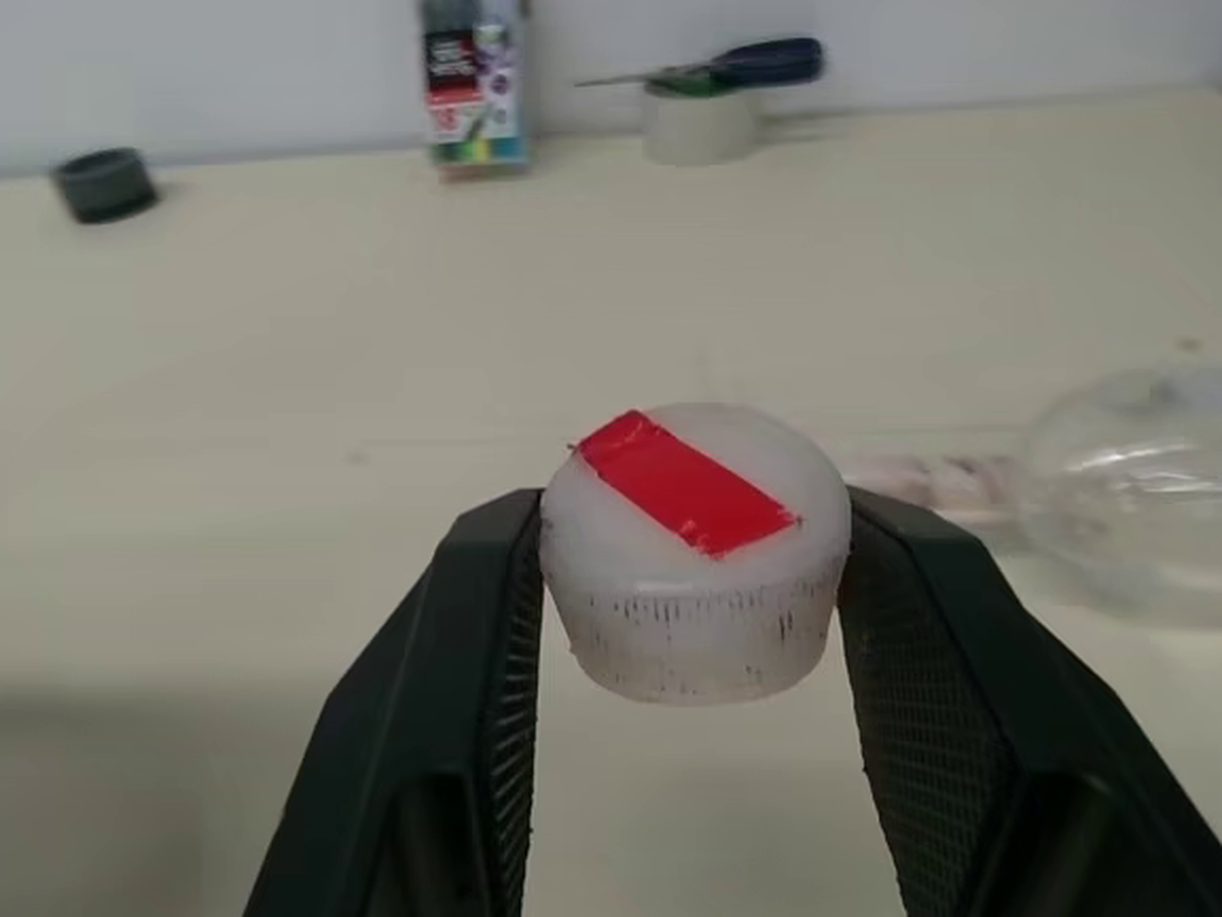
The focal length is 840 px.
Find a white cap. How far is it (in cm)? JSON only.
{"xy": [661, 615], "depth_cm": 8.2}
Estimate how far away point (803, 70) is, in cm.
54.5
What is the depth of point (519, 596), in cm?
7.7
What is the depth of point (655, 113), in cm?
56.4
